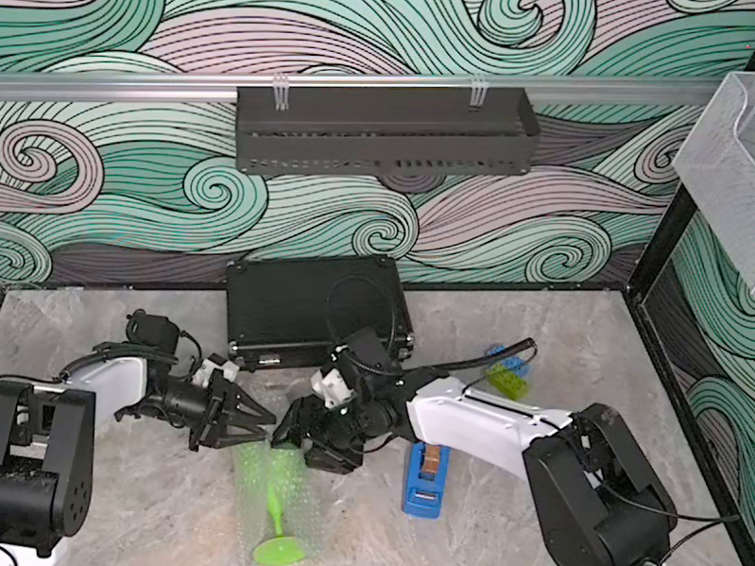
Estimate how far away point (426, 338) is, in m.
1.163
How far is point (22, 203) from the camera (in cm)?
115.5
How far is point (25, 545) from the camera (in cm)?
59.5
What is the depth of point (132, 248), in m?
1.234
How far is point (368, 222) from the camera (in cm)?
119.3
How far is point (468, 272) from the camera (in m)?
1.260
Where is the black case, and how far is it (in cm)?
(318, 326), 81.6 cm
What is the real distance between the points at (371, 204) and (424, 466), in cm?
45.3
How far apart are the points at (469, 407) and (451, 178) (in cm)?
57.2
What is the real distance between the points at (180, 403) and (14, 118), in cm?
51.9
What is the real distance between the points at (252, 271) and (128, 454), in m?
0.383
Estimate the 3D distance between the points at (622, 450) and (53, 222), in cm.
95.5
